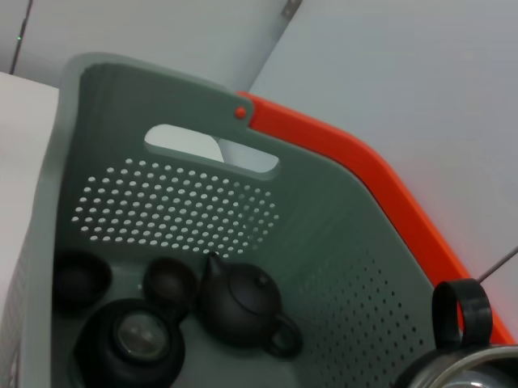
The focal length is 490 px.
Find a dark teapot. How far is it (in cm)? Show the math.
Position in the image: (239, 309)
Opposite edges: (243, 346), (263, 271)
Span in pixels = sqrt((263 - 243)**2 + (346 - 271)**2) = 78 px
Physical span ~ 6.5 cm
Depth = focal length * physical span / span in pixels = 490 * 6.5 / 78 = 40.8 cm
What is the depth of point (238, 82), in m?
0.638
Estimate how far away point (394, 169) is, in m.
0.421
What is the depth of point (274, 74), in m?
0.607
